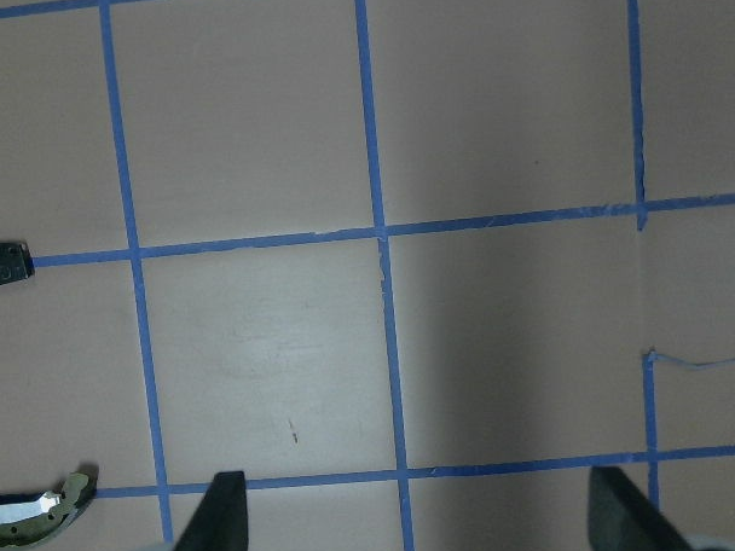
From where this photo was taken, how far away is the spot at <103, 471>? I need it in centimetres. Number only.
56.3

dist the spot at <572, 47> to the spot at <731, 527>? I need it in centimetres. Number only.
48.5

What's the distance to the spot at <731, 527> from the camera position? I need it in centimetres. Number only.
53.9

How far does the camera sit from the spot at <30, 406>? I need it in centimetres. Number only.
55.9

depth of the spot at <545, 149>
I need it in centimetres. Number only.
51.5

